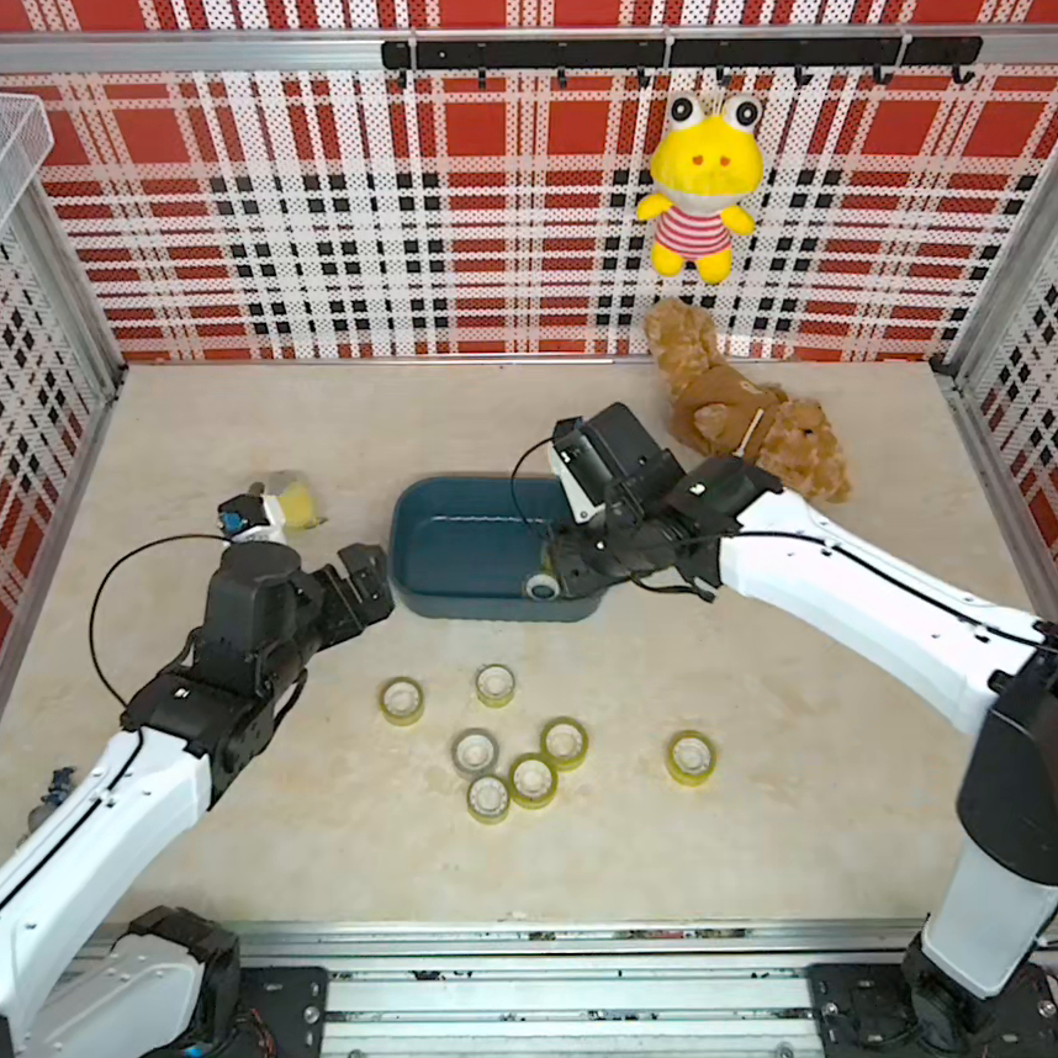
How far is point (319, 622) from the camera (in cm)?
73.8
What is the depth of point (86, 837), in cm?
49.8
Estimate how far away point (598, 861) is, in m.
0.844
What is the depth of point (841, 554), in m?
0.543
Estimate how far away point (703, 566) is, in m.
0.602
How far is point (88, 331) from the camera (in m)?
1.183
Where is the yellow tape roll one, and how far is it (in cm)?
(401, 701), 92.4 cm
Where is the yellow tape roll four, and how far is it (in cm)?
(564, 740), 90.4 cm
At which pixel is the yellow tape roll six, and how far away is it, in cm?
(534, 782), 87.7 cm
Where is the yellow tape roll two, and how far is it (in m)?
(495, 684), 0.939 m
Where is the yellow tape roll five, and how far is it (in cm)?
(488, 798), 86.9 cm
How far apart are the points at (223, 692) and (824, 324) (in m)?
0.955
